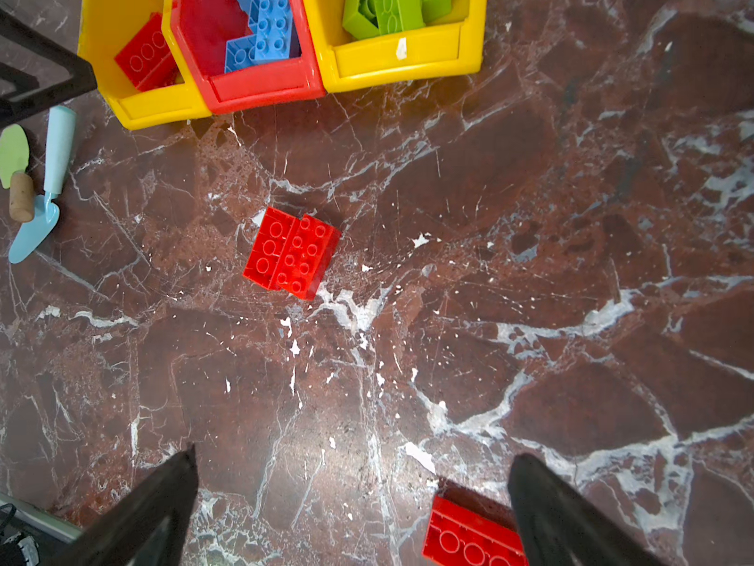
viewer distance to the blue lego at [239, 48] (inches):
12.3
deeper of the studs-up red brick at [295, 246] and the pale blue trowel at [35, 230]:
pale blue trowel
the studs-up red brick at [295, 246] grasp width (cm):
7.1
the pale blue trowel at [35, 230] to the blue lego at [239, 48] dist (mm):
355
